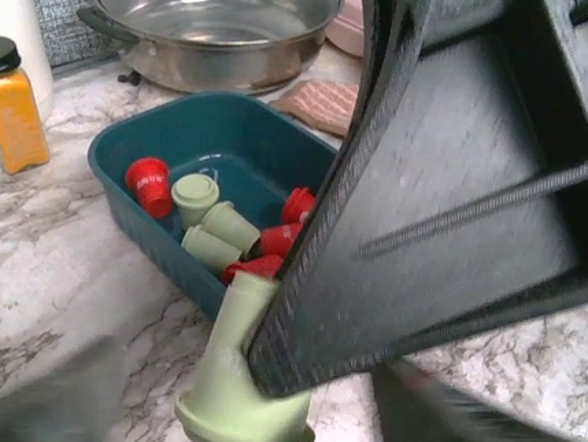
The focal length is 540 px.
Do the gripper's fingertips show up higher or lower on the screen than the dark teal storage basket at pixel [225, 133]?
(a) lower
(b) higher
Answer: a
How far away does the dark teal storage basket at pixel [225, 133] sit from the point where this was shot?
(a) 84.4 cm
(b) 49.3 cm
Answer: b
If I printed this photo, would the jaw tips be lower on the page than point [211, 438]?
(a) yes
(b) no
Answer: b
